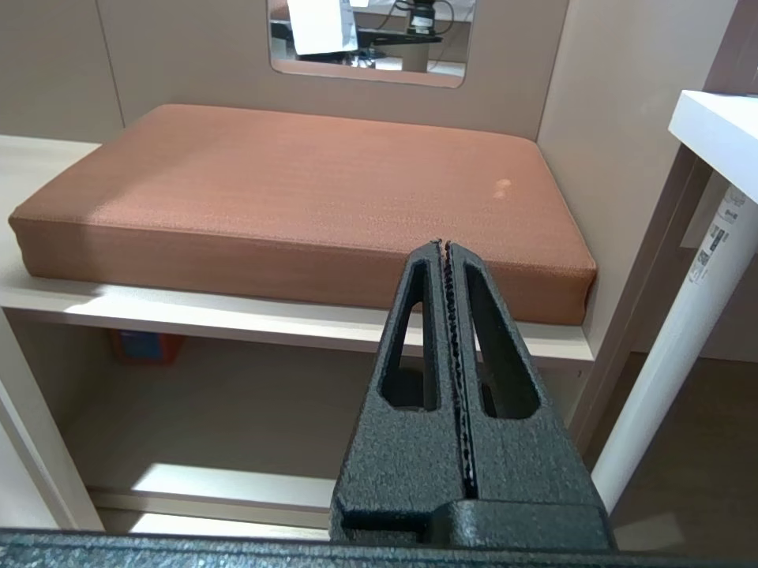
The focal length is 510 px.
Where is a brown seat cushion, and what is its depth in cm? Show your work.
Location: (266, 203)
Edges: (48, 184), (579, 233)
Span in the image = sqrt((579 - 48)^2 + (233 - 184)^2) = 533 px
True span: about 67.1 cm
Distance from the camera = focal length * true span / span in the image = 510 * 67.1 / 533 = 64.2 cm
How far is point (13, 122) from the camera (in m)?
0.971
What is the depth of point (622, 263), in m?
0.536
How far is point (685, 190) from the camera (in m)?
0.464
